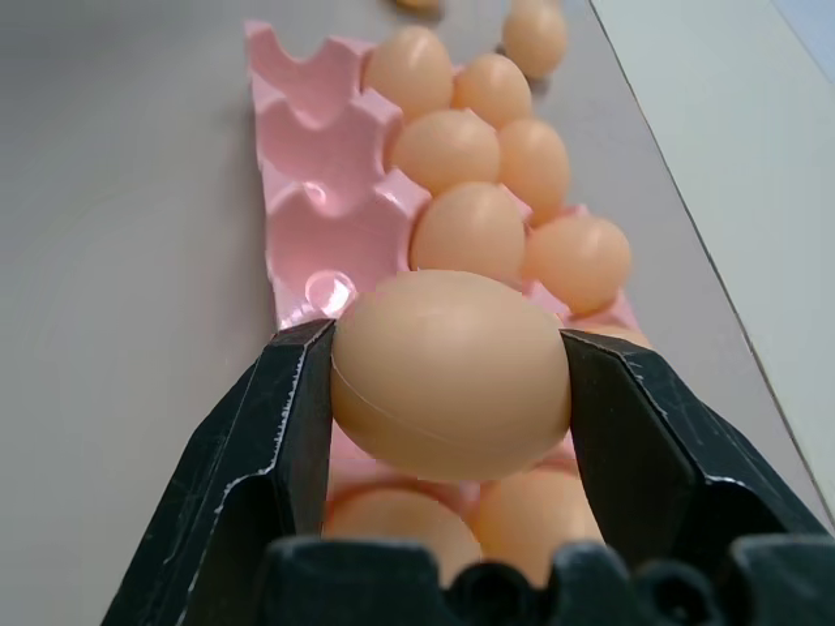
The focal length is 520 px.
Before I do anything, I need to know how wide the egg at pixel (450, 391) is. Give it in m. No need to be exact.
0.04 metres
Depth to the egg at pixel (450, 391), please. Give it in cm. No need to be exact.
8 centimetres
